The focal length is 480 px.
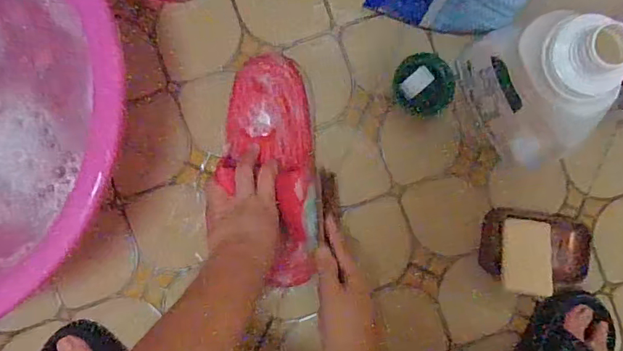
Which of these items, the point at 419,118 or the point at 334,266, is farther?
the point at 419,118

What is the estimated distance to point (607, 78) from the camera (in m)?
0.363

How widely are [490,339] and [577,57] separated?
318 millimetres

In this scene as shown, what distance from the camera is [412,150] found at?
568 mm

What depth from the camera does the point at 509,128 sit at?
53.8cm

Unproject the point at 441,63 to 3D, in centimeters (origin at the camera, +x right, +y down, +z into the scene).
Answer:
(14.9, -12.8, 53.7)

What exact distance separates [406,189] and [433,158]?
4.9cm

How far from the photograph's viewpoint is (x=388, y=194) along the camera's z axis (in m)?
0.577

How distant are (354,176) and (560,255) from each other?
0.256 meters

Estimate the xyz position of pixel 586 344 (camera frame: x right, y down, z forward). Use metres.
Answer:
(0.316, 0.194, 0.528)

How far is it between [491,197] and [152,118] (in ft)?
1.366

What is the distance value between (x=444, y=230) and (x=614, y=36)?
28.7cm

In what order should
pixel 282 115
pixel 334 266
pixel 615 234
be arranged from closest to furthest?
pixel 334 266 → pixel 282 115 → pixel 615 234

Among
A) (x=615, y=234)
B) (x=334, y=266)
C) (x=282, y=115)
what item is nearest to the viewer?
(x=334, y=266)

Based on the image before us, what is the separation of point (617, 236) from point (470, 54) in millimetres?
332

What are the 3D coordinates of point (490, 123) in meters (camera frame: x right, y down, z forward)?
(0.209, -0.061, 0.544)

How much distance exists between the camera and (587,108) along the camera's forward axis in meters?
0.392

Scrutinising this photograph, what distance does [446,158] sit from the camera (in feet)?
1.853

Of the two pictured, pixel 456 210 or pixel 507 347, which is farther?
pixel 456 210

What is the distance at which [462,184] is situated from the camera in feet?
1.856

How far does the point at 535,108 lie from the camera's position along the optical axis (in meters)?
0.521

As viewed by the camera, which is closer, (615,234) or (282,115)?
(282,115)

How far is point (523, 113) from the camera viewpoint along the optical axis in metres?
0.527
